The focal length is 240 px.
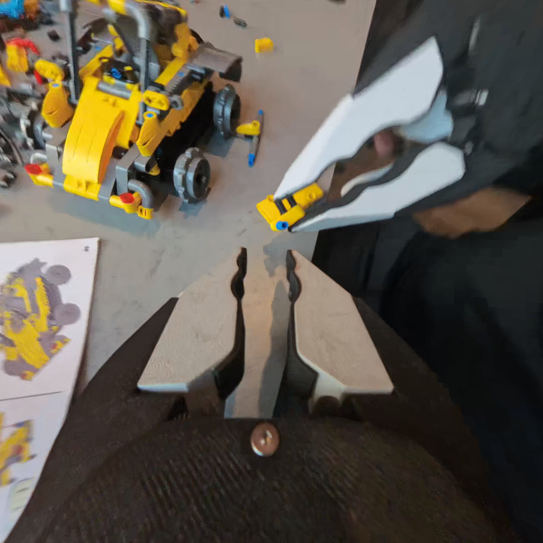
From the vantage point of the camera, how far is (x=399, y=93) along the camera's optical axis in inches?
4.73

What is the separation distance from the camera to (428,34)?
0.365 ft

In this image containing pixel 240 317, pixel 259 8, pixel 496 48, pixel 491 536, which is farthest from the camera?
pixel 259 8

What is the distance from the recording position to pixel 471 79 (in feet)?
0.387

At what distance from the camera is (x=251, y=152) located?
21.8 cm

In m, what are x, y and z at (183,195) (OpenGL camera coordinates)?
(-0.065, 0.056, -0.172)

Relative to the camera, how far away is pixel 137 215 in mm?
185

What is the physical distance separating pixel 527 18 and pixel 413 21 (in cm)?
4.8

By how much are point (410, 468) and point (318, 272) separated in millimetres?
74

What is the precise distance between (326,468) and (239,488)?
0.017 m

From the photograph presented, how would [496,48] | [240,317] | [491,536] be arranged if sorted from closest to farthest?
[491,536], [240,317], [496,48]

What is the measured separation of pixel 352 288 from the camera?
295 millimetres

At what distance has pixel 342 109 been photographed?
12.4cm

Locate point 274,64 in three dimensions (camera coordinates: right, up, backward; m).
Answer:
(0.003, 0.250, -0.288)

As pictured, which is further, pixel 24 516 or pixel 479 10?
pixel 479 10

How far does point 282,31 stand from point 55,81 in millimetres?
300

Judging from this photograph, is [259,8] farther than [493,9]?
Yes

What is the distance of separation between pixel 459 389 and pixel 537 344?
0.057 m

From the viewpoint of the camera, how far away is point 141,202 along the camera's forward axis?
166 mm

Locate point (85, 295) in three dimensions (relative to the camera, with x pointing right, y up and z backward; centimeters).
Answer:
(-12.3, -1.6, -15.4)

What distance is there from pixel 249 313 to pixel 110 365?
4.11 inches

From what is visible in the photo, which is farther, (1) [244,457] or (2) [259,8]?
(2) [259,8]

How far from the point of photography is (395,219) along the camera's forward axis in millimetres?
343
